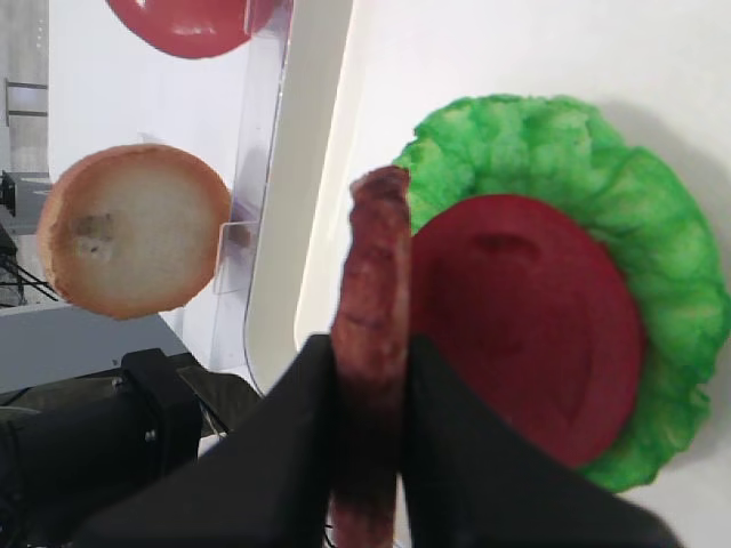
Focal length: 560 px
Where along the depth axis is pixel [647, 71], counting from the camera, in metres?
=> About 0.152 m.
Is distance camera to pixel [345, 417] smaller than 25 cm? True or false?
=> true
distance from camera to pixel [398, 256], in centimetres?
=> Close to 10.4 cm.
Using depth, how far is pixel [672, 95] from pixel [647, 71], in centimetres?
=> Around 1.0 cm.
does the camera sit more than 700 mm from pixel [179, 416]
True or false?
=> false
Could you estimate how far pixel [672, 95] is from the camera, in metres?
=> Depth: 0.148 m.
